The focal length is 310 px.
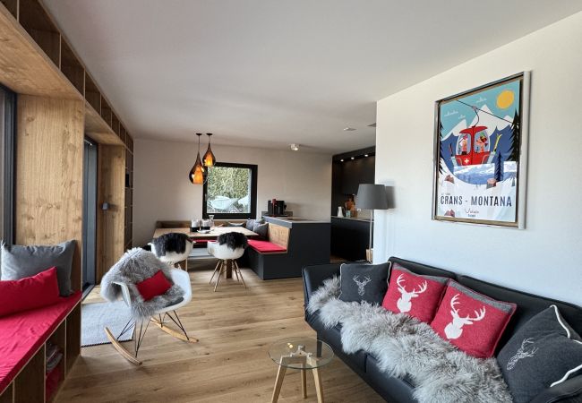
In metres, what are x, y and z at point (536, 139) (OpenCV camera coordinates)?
(1.63, -0.41, 2.05)

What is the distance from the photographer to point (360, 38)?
7.16 feet

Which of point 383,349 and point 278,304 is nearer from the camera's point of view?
point 383,349

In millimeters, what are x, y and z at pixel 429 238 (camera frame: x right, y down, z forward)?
(1271, 341, 2852)

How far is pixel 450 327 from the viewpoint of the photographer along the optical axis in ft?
6.67

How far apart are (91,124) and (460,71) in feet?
12.4

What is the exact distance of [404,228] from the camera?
10.3ft

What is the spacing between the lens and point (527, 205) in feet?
6.88

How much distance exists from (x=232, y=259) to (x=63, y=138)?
9.19 ft

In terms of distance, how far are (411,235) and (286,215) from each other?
4462 mm

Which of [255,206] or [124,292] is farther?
[255,206]

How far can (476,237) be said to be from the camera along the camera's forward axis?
2422 millimetres

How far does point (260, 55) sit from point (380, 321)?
7.30ft

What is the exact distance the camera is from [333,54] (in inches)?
96.1

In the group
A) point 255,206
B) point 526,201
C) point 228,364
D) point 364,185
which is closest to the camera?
point 526,201

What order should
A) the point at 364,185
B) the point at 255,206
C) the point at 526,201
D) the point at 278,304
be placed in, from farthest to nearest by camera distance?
1. the point at 255,206
2. the point at 278,304
3. the point at 364,185
4. the point at 526,201

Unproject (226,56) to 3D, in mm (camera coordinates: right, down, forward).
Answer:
(-521, -1177, 2527)

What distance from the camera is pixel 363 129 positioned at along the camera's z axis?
506 cm

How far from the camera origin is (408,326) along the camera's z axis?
7.13ft

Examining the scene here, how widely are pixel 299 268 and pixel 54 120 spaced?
389cm

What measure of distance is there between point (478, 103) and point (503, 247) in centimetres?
111

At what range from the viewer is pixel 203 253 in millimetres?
6160
